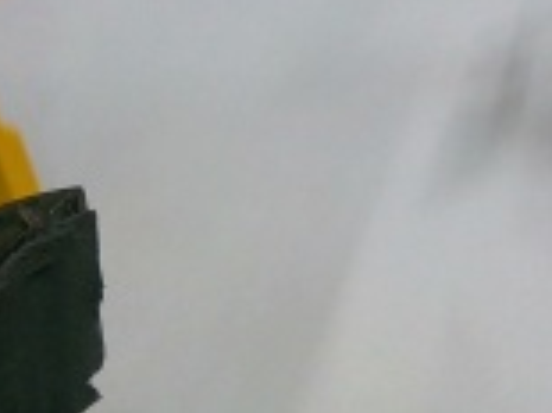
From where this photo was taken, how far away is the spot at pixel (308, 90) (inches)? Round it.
16 inches

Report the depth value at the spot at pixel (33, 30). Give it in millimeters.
471 millimeters

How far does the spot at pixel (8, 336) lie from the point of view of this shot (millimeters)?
78 millimeters

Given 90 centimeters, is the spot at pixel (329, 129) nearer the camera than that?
yes

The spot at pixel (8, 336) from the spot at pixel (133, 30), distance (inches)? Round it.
16 inches

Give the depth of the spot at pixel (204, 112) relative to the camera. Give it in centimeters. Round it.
40 centimeters

